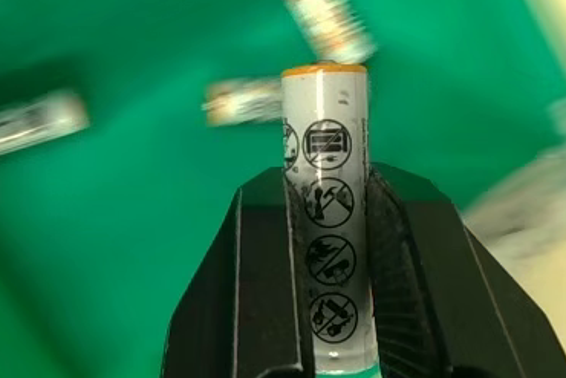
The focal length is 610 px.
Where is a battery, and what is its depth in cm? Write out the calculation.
Pixel: (326, 95)
Endpoints: (324, 63), (333, 372)
Apparent size = sqrt((333 - 324)**2 + (372 - 63)**2) = 309 px
True size ~ 4.6 cm
Distance from the camera = focal length * true size / apparent size = 610 * 4.6 / 309 = 9.1 cm
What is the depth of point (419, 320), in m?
0.064
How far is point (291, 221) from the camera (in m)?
0.077
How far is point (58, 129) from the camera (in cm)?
17.8
